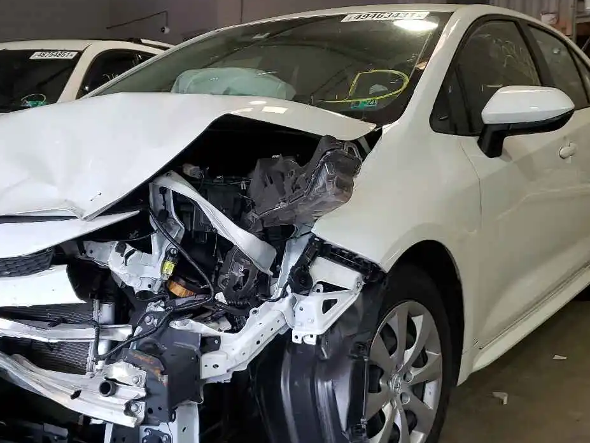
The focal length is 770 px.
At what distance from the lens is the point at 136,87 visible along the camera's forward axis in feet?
9.35

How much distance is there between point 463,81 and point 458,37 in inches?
6.2

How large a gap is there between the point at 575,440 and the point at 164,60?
2.02 metres

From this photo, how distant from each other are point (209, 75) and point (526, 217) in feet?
3.81

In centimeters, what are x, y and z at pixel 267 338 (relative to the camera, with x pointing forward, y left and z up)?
(170, 6, -26)

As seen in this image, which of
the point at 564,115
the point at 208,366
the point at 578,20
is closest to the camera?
the point at 208,366

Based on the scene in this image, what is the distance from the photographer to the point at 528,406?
284cm

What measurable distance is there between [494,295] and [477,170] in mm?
416

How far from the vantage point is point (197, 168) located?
180cm

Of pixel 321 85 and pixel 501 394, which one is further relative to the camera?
pixel 501 394

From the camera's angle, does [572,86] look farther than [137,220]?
Yes

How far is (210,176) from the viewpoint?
184cm

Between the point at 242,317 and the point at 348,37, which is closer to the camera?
the point at 242,317

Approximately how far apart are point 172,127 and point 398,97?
0.81 meters

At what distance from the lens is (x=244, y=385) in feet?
6.15

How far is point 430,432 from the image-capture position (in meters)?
2.19

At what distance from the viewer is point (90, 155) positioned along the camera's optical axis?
5.69 feet

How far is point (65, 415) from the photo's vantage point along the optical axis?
5.92 ft

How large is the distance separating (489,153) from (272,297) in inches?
40.0

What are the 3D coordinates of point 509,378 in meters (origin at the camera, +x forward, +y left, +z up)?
(3.13, -0.86, -0.63)

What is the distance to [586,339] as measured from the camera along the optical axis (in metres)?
3.60

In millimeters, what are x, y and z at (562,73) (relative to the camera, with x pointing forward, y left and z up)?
(3416, -1142, 629)

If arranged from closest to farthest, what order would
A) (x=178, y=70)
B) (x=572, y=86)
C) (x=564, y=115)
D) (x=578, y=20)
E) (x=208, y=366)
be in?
(x=208, y=366)
(x=564, y=115)
(x=178, y=70)
(x=572, y=86)
(x=578, y=20)
